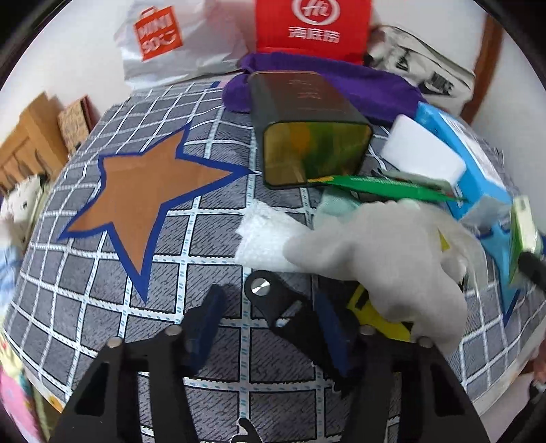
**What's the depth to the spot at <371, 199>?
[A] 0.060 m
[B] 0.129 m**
[B] 0.129 m

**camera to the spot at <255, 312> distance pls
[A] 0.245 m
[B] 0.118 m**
[B] 0.118 m

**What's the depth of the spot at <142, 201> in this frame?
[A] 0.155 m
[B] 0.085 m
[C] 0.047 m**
[A] 0.155 m

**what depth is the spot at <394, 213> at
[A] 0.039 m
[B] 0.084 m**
[B] 0.084 m

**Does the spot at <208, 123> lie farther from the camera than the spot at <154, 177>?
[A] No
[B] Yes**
[B] Yes

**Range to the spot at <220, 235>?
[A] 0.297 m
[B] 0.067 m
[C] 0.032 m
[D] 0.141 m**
[D] 0.141 m

